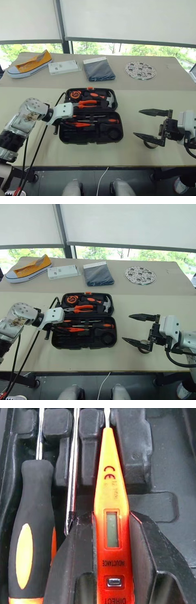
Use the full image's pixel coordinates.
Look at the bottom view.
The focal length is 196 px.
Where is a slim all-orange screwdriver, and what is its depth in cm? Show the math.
Pixel: (108, 532)
Edges: (94, 512), (129, 512)
Apparent span = 129 − 94 = 35 px
Actual span ≈ 1.6 cm
Depth = focal length × actual span / apparent span = 196 × 1.6 / 35 = 9.0 cm
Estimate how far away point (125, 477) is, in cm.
10.1
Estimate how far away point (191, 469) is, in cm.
11.6
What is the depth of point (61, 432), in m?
0.109
